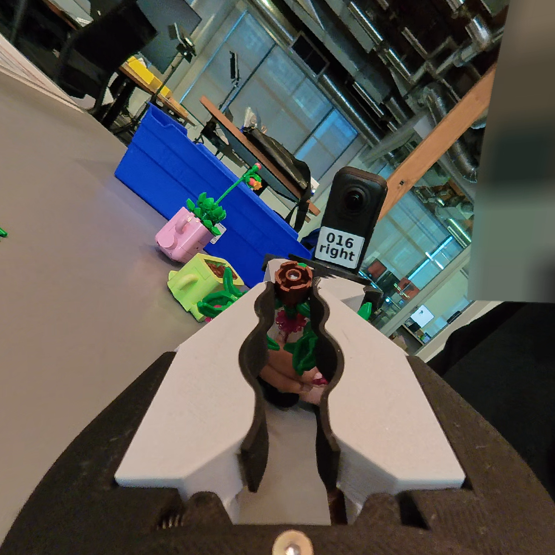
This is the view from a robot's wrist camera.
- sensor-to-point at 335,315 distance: 10.9 cm
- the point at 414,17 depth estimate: 389.8 cm
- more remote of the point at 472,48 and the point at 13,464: The point at 472,48
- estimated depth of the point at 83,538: 5.2 cm
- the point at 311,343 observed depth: 14.2 cm
